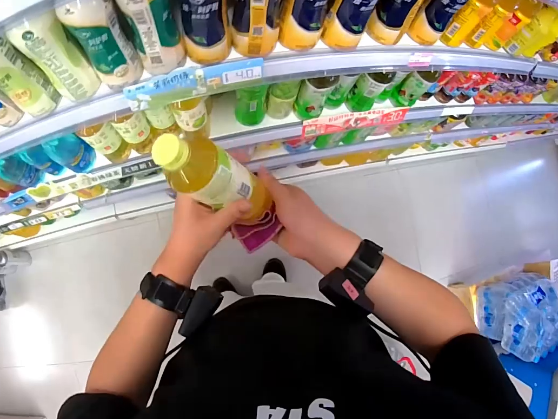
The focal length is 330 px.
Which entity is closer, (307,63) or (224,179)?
(224,179)

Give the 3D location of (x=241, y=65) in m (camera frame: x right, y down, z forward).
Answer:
(-0.046, -0.200, 0.427)

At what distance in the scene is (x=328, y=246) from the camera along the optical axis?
0.398 metres

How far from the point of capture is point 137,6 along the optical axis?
27.1 centimetres

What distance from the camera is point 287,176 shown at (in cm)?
136.8

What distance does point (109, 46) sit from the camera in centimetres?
31.0

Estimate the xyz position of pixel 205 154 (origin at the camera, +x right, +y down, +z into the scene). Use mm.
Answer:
(-69, -53, 306)

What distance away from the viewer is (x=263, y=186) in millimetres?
447

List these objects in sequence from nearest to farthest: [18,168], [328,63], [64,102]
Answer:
[64,102]
[328,63]
[18,168]

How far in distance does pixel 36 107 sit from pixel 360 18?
1.485ft

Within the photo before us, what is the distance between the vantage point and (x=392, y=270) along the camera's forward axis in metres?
0.383

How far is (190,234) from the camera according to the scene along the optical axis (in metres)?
0.379

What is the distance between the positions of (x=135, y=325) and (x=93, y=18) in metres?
0.350

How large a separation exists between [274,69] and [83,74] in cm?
26.3

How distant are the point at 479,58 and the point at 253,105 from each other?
462 mm

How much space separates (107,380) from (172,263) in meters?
0.168

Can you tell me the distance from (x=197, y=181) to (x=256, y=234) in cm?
15.7

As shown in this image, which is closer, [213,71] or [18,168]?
[213,71]

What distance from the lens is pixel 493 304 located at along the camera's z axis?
3.895 feet

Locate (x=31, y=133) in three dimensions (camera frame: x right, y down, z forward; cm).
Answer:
(-39.5, -13.3, 42.1)

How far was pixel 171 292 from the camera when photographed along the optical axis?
1.248 feet

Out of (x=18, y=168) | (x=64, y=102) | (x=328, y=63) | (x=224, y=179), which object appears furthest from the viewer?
(x=18, y=168)
